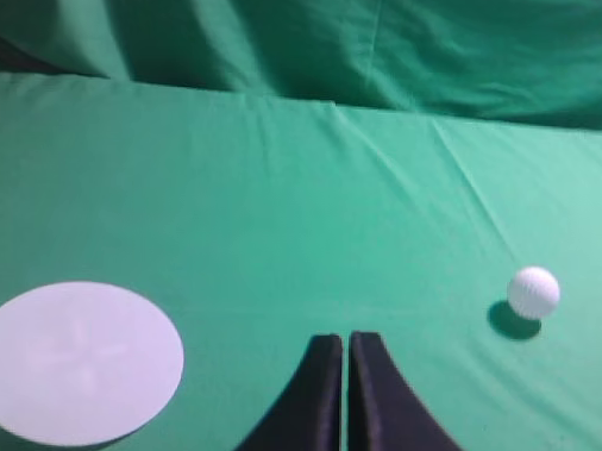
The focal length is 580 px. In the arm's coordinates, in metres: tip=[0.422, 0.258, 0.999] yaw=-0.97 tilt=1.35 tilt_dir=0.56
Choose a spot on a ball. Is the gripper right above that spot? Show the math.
Ball: at (533, 288)
Going straight down, the gripper lands: below the picture
Gap right in the picture ≈ 0.185 m
Gap up in the picture ≈ 0.271 m
Picture right, in the arm's axes = (cos(yaw), sin(yaw)) = (cos(-0.97), sin(-0.97)) = (0.565, -0.825)
Picture up, in the arm's axes = (-sin(yaw), cos(yaw)) = (0.825, 0.565)
Move = gap right × picture right + gap up × picture up = 0.185 × (0.565, -0.825) + 0.271 × (0.825, 0.565) = (0.328, 0.000) m
Target = tip + move = (0.422, 0.258) + (0.328, 0.000) = (0.750, 0.258) m
Distance to move = √(0.328² + 0.000²) = 0.328 m
Lined up (within 0.02 m)? 0.328 ≥ 0.02, so no
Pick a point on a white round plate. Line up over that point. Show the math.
White round plate: at (75, 362)
Going straight down, the gripper lands: below the picture
Gap right in the picture ≈ -0.124 m
Gap up in the picture ≈ 0.160 m
Picture right, in the arm's axes = (cos(yaw), sin(yaw)) = (cos(-0.97), sin(-0.97)) = (0.565, -0.825)
Picture up, in the arm's axes = (-sin(yaw), cos(yaw)) = (0.825, 0.565)
Move = gap right × picture right + gap up × picture up = -0.124 × (0.565, -0.825) + 0.160 × (0.825, 0.565) = (0.062, 0.193) m
Target = tip + move = (0.422, 0.258) + (0.062, 0.193) = (0.484, 0.451) m
Distance to move = √(0.062² + 0.193²) = 0.203 m
Lined up already (within 0.02 m)? 0.203 ≥ 0.02, so no
